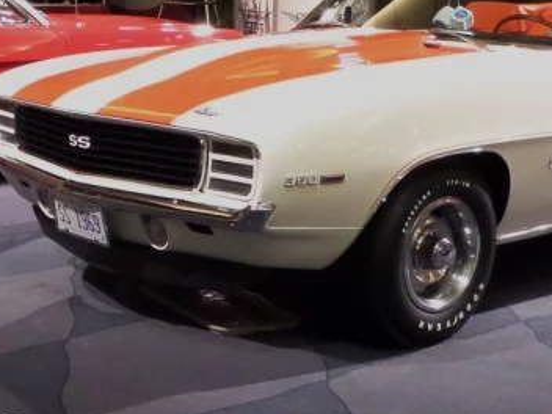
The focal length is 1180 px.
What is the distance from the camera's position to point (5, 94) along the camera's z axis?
164 inches

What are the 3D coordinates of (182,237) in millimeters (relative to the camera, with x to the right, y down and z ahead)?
(-289, 95, 3656)

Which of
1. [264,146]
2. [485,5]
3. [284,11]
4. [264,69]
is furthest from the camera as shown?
[284,11]

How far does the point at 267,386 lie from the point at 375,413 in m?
0.36

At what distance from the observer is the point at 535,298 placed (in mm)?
4715

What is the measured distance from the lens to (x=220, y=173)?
3.49 metres

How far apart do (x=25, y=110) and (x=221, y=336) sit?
1.05 m

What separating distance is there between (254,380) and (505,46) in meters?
1.64

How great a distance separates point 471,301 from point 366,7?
61.3 inches

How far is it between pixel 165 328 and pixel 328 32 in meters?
1.51

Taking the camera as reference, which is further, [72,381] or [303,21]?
[303,21]

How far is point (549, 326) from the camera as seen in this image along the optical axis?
4.38 m

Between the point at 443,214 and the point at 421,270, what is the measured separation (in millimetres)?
201

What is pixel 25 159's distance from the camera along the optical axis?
13.4ft

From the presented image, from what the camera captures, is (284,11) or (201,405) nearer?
(201,405)

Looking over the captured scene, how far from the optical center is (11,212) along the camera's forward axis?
585cm

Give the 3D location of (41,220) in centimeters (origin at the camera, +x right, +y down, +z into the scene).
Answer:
(-86, 5, 427)

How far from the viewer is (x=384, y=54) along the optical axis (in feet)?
13.9

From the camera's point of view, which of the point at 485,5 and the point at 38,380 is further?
the point at 485,5

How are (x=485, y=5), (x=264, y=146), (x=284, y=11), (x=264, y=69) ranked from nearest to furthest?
(x=264, y=146) → (x=264, y=69) → (x=485, y=5) → (x=284, y=11)

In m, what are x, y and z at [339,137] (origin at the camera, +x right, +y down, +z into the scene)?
(0.18, -0.21, 3.50)

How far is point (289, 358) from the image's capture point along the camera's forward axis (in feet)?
12.8

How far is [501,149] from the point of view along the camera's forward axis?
3982 millimetres
